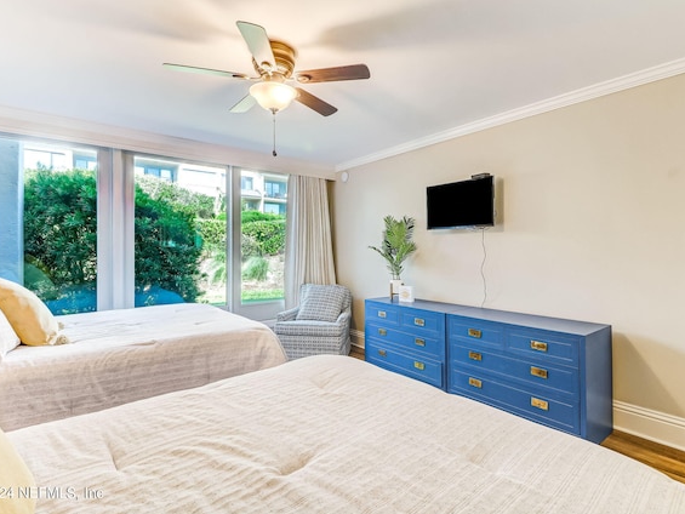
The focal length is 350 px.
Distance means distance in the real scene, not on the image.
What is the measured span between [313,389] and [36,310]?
188cm

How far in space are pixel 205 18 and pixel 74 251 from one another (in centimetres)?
268

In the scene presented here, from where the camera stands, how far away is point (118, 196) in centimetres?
354

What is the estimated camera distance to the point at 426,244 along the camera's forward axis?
3704mm

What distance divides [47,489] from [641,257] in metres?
3.11

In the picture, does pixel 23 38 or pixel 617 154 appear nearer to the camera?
pixel 23 38

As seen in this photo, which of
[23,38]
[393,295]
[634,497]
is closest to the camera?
[634,497]

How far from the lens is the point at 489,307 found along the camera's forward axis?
3132mm

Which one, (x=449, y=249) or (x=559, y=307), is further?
(x=449, y=249)

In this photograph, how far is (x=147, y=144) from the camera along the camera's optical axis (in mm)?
3602

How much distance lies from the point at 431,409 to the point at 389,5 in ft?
5.93

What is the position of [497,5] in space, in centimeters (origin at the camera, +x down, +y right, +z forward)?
(-122, 75, 167)

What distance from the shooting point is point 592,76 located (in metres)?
2.32

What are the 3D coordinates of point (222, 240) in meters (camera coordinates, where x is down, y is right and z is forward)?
(-0.19, -1.41, 4.22)

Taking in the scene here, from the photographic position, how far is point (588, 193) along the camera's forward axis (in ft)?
8.28

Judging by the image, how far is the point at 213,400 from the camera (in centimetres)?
132

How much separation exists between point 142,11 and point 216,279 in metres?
2.86

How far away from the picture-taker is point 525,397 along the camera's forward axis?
239cm

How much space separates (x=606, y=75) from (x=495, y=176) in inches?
40.2

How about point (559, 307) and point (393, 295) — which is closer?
point (559, 307)

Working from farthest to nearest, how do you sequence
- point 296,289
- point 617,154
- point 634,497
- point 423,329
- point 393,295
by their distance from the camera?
point 296,289, point 393,295, point 423,329, point 617,154, point 634,497

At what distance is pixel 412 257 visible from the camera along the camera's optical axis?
3.85 meters

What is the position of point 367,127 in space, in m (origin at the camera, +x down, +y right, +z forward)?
(-1.23, 0.25, 3.35)
